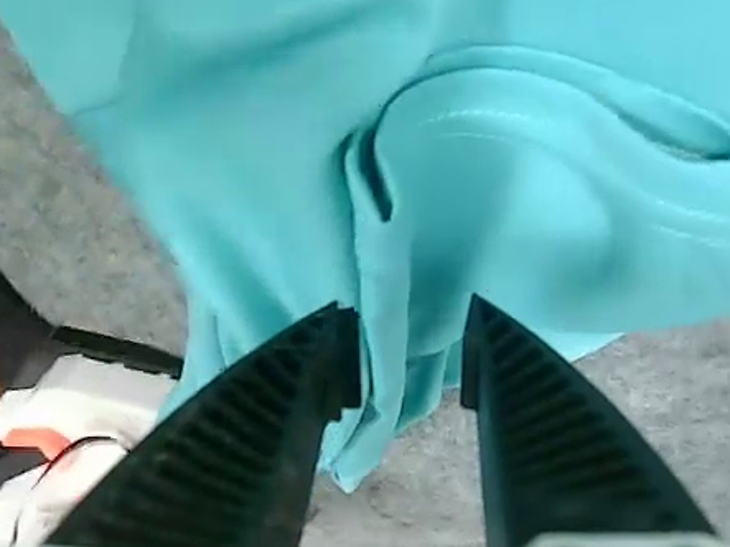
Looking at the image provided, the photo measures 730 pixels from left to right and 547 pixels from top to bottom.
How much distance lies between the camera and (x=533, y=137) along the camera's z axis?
140 millimetres

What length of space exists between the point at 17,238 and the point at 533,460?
0.176m

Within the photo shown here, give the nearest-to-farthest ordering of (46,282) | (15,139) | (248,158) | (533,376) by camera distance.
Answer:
(533,376) < (248,158) < (15,139) < (46,282)

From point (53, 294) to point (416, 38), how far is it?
162mm

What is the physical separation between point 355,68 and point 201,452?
64 mm

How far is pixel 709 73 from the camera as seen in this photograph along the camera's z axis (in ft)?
0.408

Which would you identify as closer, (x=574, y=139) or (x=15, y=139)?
(x=574, y=139)

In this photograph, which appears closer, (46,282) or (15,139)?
(15,139)

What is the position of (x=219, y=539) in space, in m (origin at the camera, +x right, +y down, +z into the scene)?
(-0.016, 0.030, 0.087)

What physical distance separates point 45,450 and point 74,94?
134mm

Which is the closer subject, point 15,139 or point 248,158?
point 248,158

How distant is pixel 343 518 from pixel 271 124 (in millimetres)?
200

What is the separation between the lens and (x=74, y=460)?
238 millimetres

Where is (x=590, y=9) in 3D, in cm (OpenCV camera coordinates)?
(3.9, -4.6, 12.7)

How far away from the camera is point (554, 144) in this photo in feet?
0.453

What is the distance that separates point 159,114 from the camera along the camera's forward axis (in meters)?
0.132

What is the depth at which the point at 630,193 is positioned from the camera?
0.135 metres

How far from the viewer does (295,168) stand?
13.3 centimetres

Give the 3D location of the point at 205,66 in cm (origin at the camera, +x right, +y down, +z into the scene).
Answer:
(-2.6, -3.4, 12.3)

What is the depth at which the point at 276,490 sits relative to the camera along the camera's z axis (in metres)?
0.096

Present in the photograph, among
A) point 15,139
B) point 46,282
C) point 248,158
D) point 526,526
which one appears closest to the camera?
point 526,526

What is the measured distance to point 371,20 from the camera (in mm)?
116

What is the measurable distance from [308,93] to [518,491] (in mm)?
71
